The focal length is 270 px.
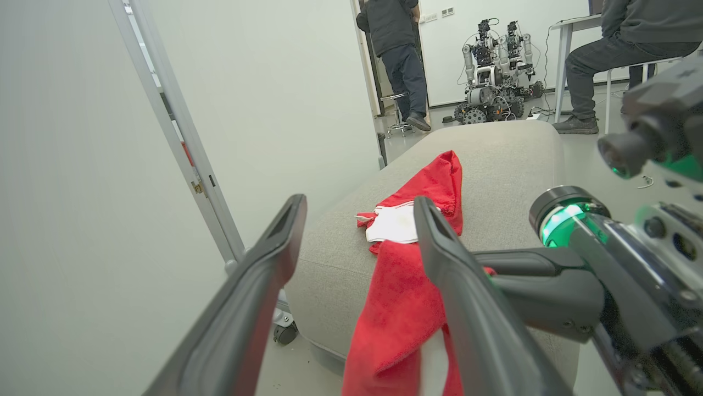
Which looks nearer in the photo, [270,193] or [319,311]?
[319,311]

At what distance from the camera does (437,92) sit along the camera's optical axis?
394.3cm

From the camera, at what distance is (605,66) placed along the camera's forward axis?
1.445 metres

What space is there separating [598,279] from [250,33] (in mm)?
1045

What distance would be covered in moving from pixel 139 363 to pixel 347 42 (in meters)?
1.438

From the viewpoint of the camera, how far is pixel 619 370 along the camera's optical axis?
0.098m

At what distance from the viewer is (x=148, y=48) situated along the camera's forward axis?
64.6 cm

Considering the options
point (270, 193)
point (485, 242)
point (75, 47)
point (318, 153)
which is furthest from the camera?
point (318, 153)

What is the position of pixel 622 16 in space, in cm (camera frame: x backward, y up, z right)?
(-139.6, 95.3, 150.3)

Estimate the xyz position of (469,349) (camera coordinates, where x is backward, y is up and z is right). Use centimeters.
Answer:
(-6.0, -3.7, 2.7)

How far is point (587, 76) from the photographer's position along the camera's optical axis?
5.102ft

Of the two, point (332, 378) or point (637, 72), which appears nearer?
point (332, 378)

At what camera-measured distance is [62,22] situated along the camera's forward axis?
0.511 metres

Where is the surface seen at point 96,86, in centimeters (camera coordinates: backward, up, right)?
(-56.5, 22.5, -56.0)

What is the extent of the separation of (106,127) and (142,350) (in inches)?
21.18

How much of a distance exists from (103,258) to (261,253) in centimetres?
74.2

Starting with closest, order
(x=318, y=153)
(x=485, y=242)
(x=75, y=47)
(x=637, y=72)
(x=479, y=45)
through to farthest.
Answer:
(x=485, y=242)
(x=75, y=47)
(x=318, y=153)
(x=637, y=72)
(x=479, y=45)

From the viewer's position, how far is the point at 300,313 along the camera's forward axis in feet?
2.001

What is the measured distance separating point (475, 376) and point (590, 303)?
0.082 meters

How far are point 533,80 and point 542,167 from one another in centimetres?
318.0

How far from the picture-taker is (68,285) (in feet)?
1.730

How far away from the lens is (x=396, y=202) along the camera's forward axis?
0.557 m

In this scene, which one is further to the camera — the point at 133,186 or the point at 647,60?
the point at 647,60
